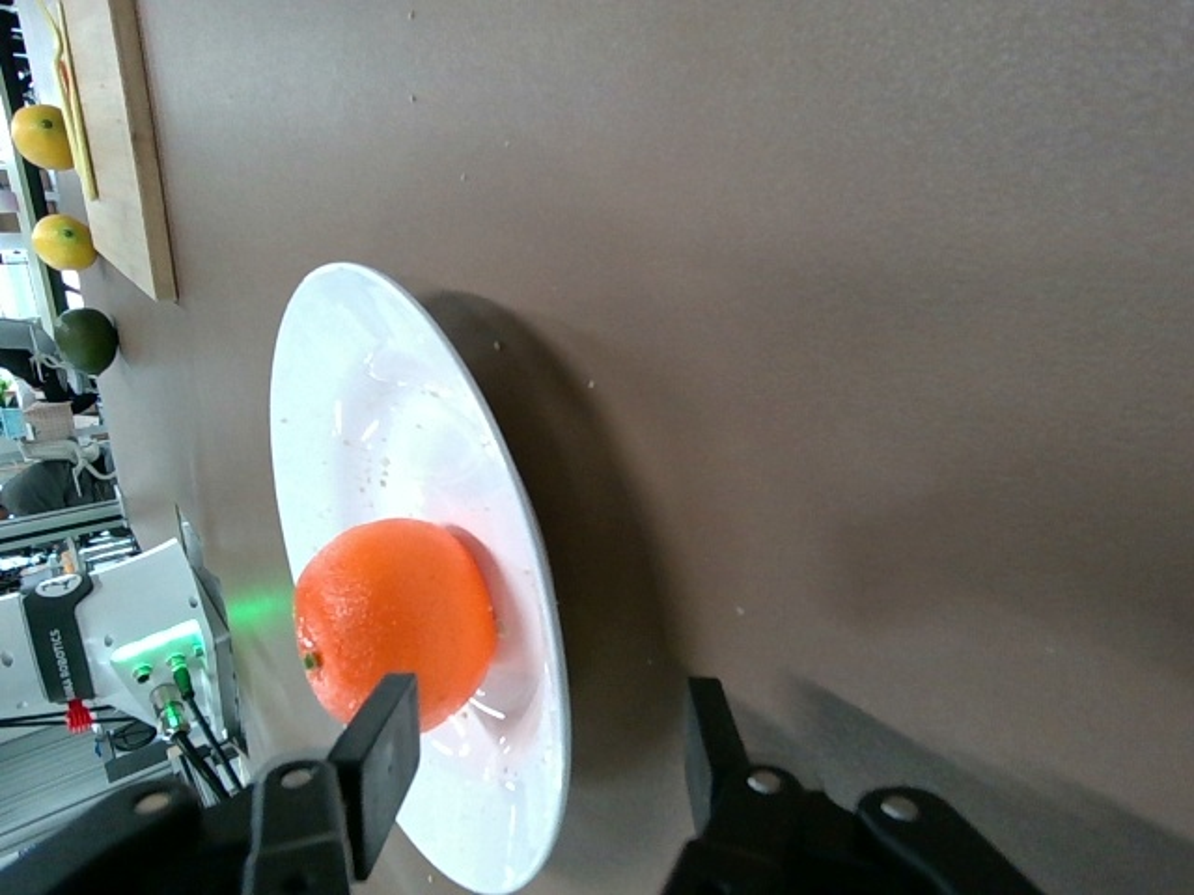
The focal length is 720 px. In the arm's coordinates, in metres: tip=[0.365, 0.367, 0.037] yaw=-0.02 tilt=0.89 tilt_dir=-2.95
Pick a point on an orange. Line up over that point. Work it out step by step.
Orange: at (392, 597)
Where the gripper would land: (684, 646)
Offset right in the picture ≈ -0.081 m
Offset up in the picture ≈ -0.002 m
Picture right, in the arm's axes = (cos(yaw), sin(yaw)) = (cos(-0.02), sin(-0.02)) = (1.000, -0.020)
Picture up, in the arm's axes = (-sin(yaw), cos(yaw)) = (0.020, 1.000)
Move = offset right * picture right + offset up * picture up = -0.081 * (1.000, -0.020) + (-0.002) * (0.020, 1.000) = (-0.081, 0.000) m
Target = tip + move = (0.365, 0.367) + (-0.081, 0.000) = (0.284, 0.367) m
Length of the move = sqrt((-0.081)^2 + 0.000^2) = 0.081 m
Already lined up (within 0.02 m)? 0.081 >= 0.02, so no
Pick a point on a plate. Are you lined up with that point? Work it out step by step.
Plate: at (383, 429)
Where the gripper would land: (684, 646)
Offset right in the picture ≈ -0.149 m
Offset up in the picture ≈ 0.034 m
Picture right, in the arm's axes = (cos(yaw), sin(yaw)) = (cos(-0.02), sin(-0.02)) = (1.000, -0.020)
Picture up, in the arm's axes = (-sin(yaw), cos(yaw)) = (0.020, 1.000)
Move = offset right * picture right + offset up * picture up = -0.149 * (1.000, -0.020) + 0.034 * (0.020, 1.000) = (-0.148, 0.037) m
Target = tip + move = (0.365, 0.367) + (-0.148, 0.037) = (0.217, 0.404) m
Length of the move = sqrt((-0.148)^2 + 0.037^2) = 0.153 m
Lined up (within 0.02 m)? 0.153 >= 0.02, so no
